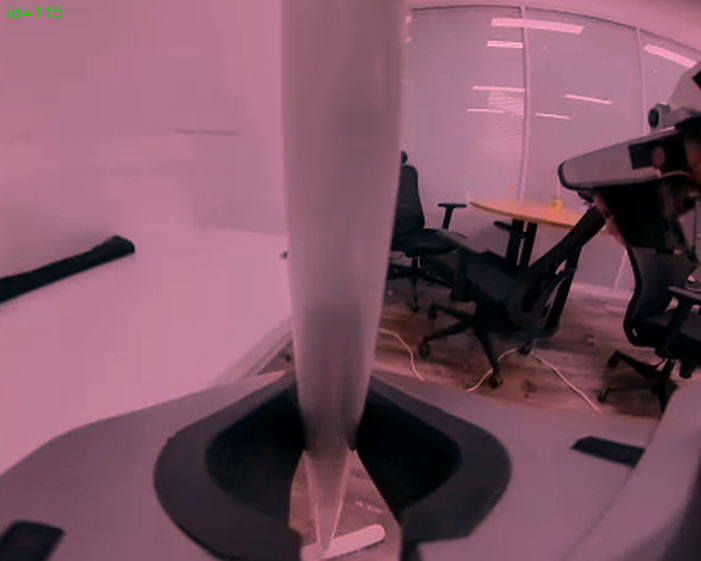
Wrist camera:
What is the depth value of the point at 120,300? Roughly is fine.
0.32 metres.

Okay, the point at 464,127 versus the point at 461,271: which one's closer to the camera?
The point at 461,271.

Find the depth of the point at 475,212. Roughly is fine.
2.06 metres.

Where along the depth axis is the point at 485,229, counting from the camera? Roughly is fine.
2.09 metres.

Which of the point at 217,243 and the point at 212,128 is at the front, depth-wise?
The point at 217,243.

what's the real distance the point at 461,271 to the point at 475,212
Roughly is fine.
1.23 metres.

